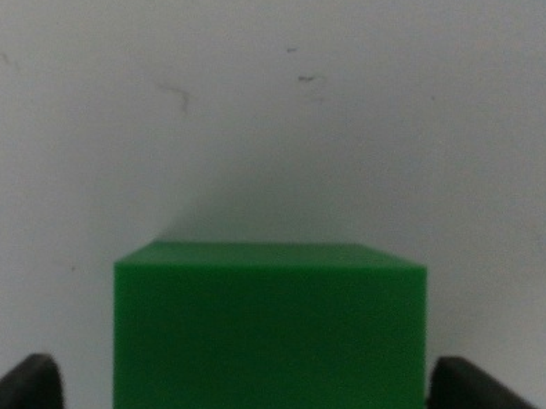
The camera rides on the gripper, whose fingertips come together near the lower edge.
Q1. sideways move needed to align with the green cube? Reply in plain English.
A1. I'd say 0.3 centimetres right.

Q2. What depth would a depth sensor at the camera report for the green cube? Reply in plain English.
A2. It's about 10.6 centimetres away.

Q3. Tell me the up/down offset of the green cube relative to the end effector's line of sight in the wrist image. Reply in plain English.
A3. That's 1.1 centimetres up, gripper frame.

